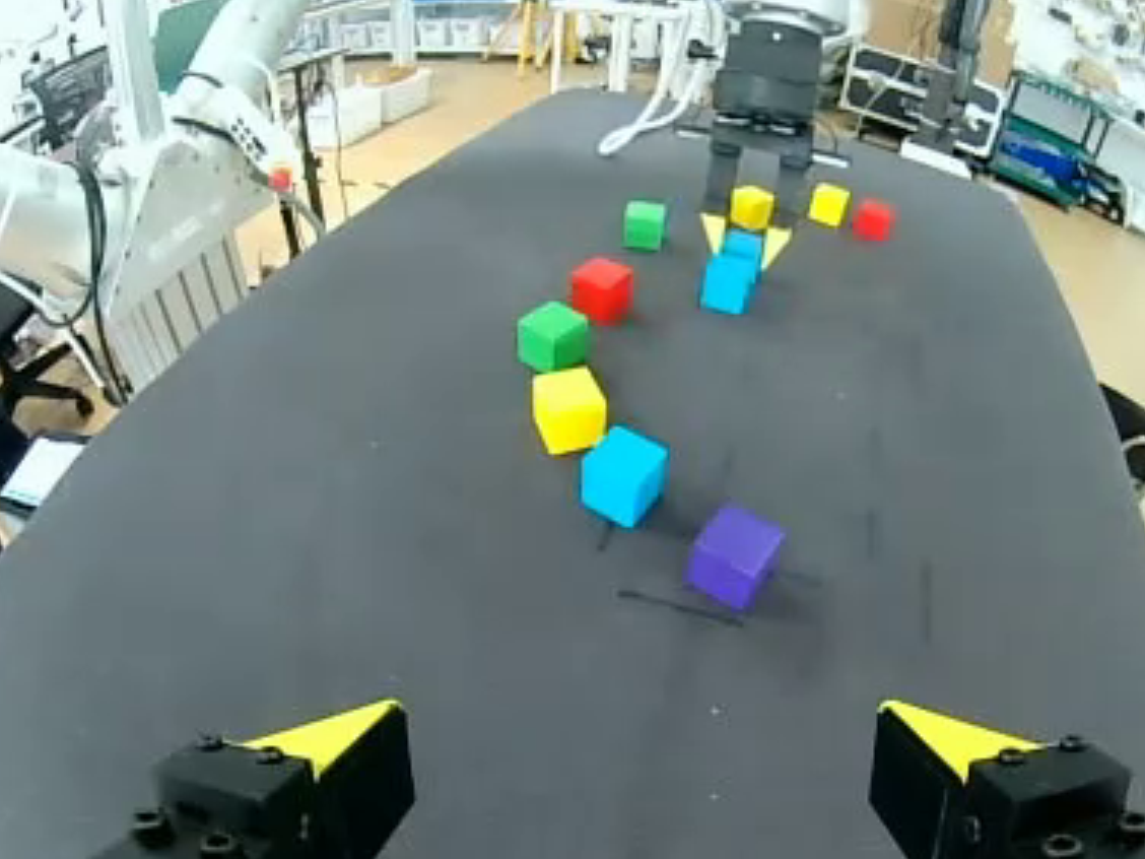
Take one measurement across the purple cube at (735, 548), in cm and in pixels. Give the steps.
Actual span ≈ 3.8 cm
Edges: (713, 594), (752, 515)
Span in the image = √((752 - 713)² + (594 - 515)²) = 88 px
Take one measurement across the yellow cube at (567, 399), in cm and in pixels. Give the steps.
Actual span ≈ 3.9 cm
Edges: (563, 373), (576, 448)
Span in the image = √((576 - 563)² + (448 - 373)²) = 76 px
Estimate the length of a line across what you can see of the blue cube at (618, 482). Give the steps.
Actual span ≈ 4.2 cm
Edges: (602, 516), (641, 437)
Span in the image = √((641 - 602)² + (516 - 437)²) = 88 px
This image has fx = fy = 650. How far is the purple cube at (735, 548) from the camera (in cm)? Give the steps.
Distance from the camera = focal length · actual span / span in the image = 650 · 3.8 / 88 = 28.1 cm
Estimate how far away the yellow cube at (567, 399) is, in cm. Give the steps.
Distance from the camera = focal length · actual span / span in the image = 650 · 3.9 / 76 = 33.4 cm
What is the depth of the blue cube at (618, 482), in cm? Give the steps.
Distance from the camera = focal length · actual span / span in the image = 650 · 4.2 / 88 = 31.0 cm
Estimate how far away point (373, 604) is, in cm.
26.5
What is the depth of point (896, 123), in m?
2.60
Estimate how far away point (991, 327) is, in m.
0.47
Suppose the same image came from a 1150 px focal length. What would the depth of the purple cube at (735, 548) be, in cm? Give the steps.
Distance from the camera = focal length · actual span / span in the image = 1150 · 3.8 / 88 = 49.7 cm
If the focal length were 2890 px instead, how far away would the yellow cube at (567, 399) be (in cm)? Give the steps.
Distance from the camera = focal length · actual span / span in the image = 2890 · 3.9 / 76 = 148.3 cm
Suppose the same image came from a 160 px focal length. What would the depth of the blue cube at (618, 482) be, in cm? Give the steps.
Distance from the camera = focal length · actual span / span in the image = 160 · 4.2 / 88 = 7.6 cm
